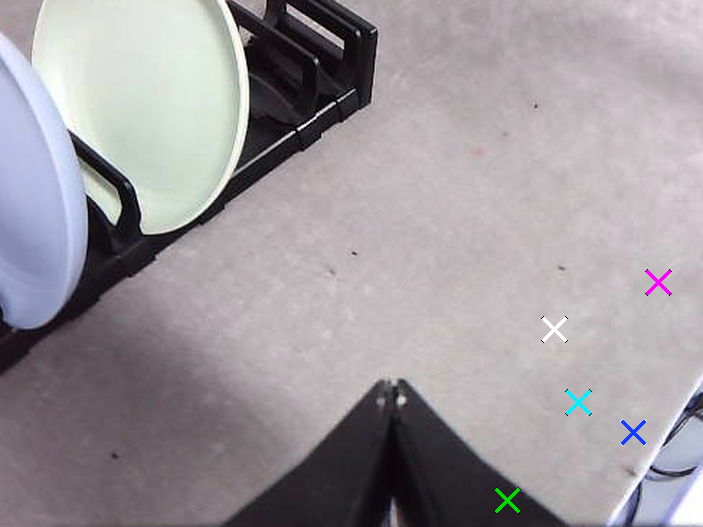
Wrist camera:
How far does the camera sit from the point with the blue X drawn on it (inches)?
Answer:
17.3 in
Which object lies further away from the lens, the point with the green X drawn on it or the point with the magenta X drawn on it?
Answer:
the point with the magenta X drawn on it
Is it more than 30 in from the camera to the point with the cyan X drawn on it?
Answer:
no
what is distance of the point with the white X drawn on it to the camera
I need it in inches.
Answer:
18.9 in
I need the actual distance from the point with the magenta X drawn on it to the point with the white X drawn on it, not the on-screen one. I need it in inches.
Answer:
4.1 in
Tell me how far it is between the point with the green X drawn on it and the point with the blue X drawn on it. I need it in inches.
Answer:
15.9 in
